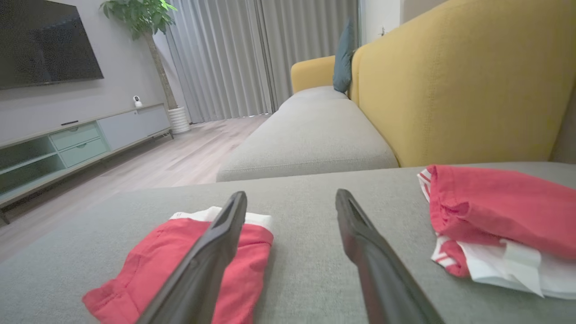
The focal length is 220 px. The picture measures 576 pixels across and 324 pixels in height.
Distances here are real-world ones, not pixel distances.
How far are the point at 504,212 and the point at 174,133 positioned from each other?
3.709 meters

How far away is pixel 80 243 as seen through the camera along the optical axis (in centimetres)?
35.5

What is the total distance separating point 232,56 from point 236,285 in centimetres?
396.0

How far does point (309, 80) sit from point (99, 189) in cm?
238.5

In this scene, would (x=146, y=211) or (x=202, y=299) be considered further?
(x=146, y=211)

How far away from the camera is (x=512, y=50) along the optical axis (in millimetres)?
396

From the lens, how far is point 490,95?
0.435 m

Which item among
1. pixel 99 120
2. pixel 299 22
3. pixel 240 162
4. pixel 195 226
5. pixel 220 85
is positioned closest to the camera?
pixel 195 226

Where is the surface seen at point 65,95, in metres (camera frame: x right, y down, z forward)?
(-2.171, -0.824, 2.059)

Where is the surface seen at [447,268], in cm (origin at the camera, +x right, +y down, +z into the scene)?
(14.5, 8.1, 19.9)

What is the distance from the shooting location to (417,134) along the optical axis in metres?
0.534

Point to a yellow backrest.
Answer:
(449,76)

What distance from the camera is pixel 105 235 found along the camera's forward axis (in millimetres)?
365

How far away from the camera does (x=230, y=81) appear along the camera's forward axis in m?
3.644

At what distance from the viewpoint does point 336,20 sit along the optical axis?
3.098 meters

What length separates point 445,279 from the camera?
195 millimetres

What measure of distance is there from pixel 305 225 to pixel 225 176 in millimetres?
455
